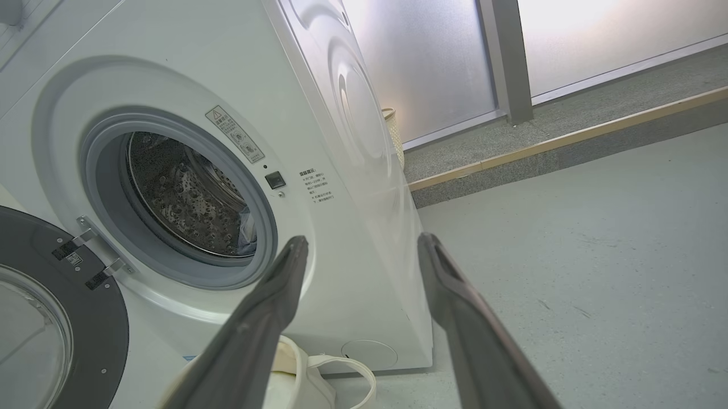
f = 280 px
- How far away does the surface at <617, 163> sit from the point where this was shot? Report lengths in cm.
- 86.8cm.
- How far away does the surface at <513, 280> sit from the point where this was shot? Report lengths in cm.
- 68.4cm.
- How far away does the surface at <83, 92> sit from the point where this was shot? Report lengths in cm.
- 36.3cm.
